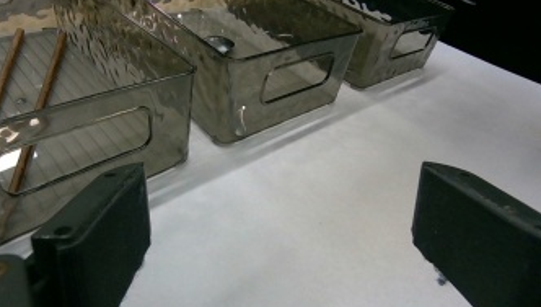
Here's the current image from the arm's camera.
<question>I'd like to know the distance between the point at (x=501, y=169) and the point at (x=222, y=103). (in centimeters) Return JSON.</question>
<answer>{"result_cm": 26.5}</answer>
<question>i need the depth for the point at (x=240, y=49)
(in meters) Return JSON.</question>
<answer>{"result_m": 0.418}</answer>
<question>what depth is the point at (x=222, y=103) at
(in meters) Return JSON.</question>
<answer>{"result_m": 0.256}</answer>
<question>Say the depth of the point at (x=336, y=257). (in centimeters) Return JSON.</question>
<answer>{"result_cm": 22.4}</answer>
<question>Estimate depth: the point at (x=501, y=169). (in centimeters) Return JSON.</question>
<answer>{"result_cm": 33.5}</answer>
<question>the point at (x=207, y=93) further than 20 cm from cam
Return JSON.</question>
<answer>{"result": true}</answer>
